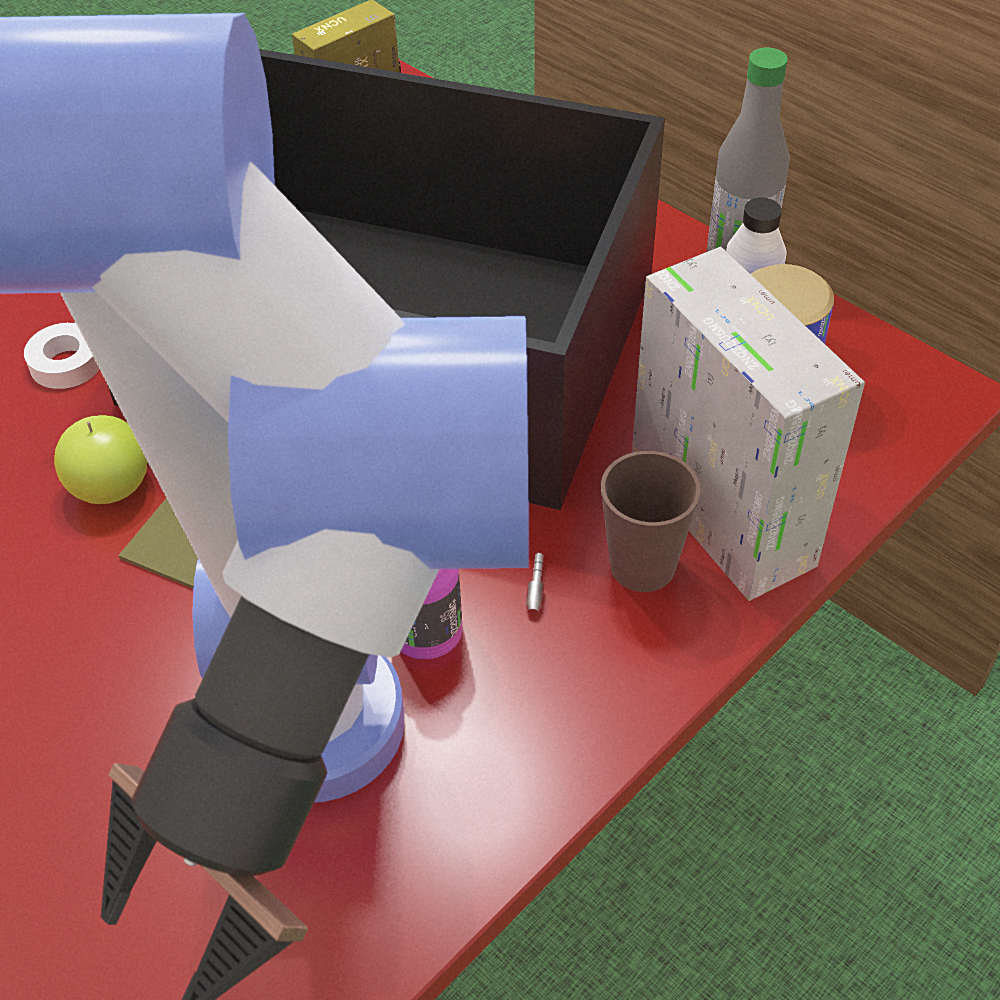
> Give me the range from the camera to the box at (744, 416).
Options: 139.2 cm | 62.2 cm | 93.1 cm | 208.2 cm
93.1 cm
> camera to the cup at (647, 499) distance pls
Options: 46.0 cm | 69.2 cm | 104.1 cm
104.1 cm
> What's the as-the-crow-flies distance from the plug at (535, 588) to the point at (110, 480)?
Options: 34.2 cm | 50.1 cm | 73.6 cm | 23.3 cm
34.2 cm
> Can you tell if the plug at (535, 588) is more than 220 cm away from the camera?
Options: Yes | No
No
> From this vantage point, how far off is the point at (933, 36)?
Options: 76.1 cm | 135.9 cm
135.9 cm
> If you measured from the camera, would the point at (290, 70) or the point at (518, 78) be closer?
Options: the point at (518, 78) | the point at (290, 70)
the point at (290, 70)
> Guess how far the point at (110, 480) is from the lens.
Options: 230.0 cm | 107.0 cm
107.0 cm
